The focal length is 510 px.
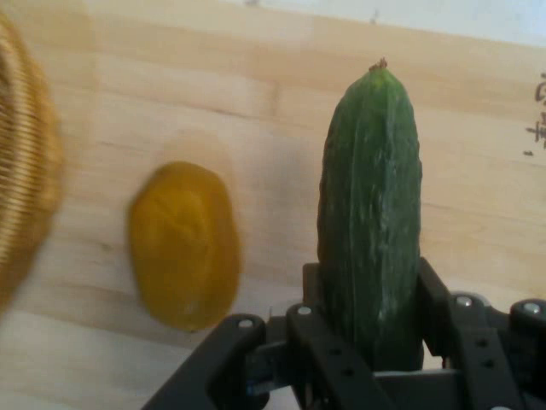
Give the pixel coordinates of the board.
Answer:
(255, 77)

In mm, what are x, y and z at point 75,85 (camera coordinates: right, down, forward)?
(-102, -61, 268)

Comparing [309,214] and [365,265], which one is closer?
[365,265]

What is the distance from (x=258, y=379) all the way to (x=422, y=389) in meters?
0.04

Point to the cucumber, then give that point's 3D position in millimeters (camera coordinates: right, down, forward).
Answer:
(371, 214), at (27, 3, 144)

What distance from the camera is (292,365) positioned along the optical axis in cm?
13.4

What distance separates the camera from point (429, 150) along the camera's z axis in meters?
0.24

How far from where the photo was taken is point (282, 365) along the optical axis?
0.13 m

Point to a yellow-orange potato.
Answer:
(184, 243)

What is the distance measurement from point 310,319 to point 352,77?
0.506 ft

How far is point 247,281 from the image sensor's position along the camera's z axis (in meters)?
0.25

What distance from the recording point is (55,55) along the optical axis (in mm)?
271

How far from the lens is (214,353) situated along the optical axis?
0.12 meters

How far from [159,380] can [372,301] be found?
0.14m

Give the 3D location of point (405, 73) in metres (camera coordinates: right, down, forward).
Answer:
(0.063, -0.062, 0.246)

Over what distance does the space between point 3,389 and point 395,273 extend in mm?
215

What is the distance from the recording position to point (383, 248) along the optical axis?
144mm

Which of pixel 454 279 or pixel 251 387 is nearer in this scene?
pixel 251 387

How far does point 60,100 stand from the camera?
26.8 cm
